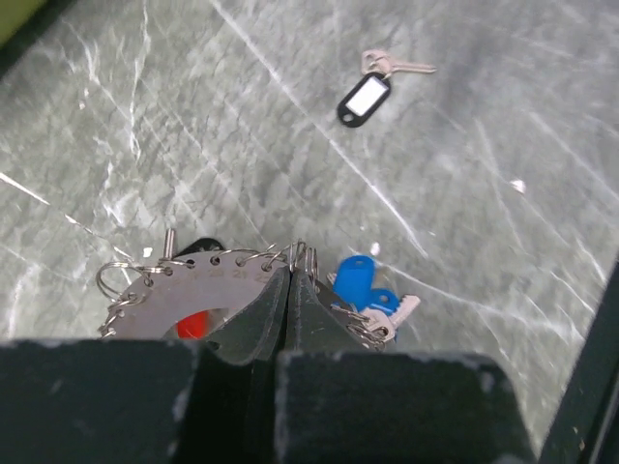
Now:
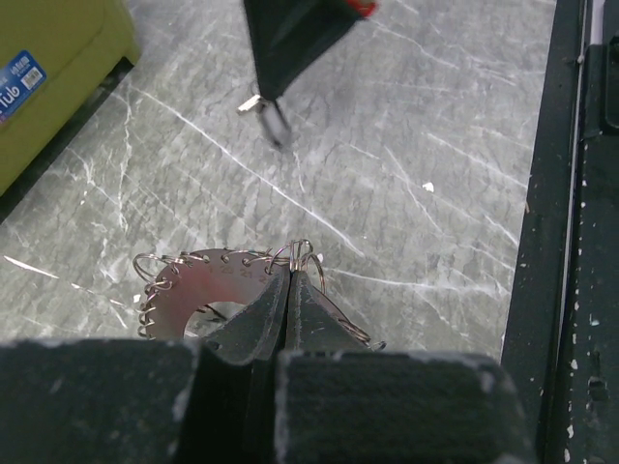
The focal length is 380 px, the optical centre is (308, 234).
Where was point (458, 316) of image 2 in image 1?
[520, 353]
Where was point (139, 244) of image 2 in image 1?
[154, 180]
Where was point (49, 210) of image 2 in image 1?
[38, 107]
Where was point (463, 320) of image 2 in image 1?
[525, 359]
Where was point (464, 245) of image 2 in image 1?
[545, 269]
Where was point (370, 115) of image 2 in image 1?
[465, 69]
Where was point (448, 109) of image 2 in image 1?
[562, 84]
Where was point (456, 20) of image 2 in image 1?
out of view
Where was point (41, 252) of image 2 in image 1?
[26, 164]
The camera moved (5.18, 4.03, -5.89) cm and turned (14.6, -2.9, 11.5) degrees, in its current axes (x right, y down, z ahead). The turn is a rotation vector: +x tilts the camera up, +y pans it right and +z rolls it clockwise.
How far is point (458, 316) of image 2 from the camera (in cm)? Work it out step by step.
In image 1: (520, 353)
Lens distortion: small
With the camera's turn undone = (520, 353) rotated by (-14.6, 2.9, -11.5) degrees = (604, 421)
Disparity in x = 604 - 458 = 146 px
Pixels from centre = 604 - 308 = 296 px
Depth = (focal length · move right - pixels from centre · move ahead) / disparity = (380 · 5.18 - 296 · (-5.89)) / 146 = (1968.4 - (-1743.44)) / 146 = 3711.84 / 146 = 25.4 cm
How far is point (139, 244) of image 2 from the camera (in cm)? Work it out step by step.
In image 1: (154, 180)
Lens distortion: small
With the camera's turn undone = (154, 180) rotated by (-14.6, 2.9, -11.5) degrees = (177, 306)
Disparity in y = 306 - 244 = 62 px
Pixels from centre = 306 - 234 = 72 px
Depth = (focal length · move down - pixels from centre · move ahead) / disparity = (380 · 4.03 - 72 · (-5.89)) / 62 = (1531.4 - (-424.08)) / 62 = 1955.48 / 62 = 31.5 cm
